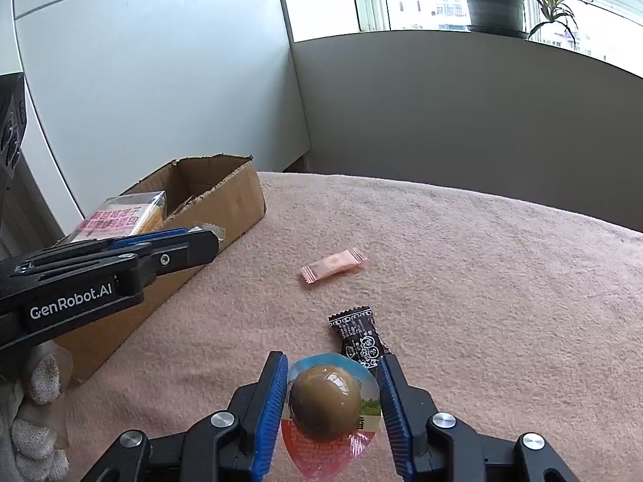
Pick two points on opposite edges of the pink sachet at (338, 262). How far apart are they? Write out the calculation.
Physical size ~ 5.0 cm
Edges: (302, 276), (362, 254)
Size in the image = sqrt((362 - 302)**2 + (276 - 254)**2) = 64 px
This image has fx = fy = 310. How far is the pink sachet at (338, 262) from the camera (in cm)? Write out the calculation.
Depth = focal length * physical size / size in the image = 310 * 5.0 / 64 = 24.2 cm
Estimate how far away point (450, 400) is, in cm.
14.8
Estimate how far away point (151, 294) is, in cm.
22.5
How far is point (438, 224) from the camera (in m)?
0.261
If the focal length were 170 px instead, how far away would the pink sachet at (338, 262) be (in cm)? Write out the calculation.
Depth = focal length * physical size / size in the image = 170 * 5.0 / 64 = 13.3 cm
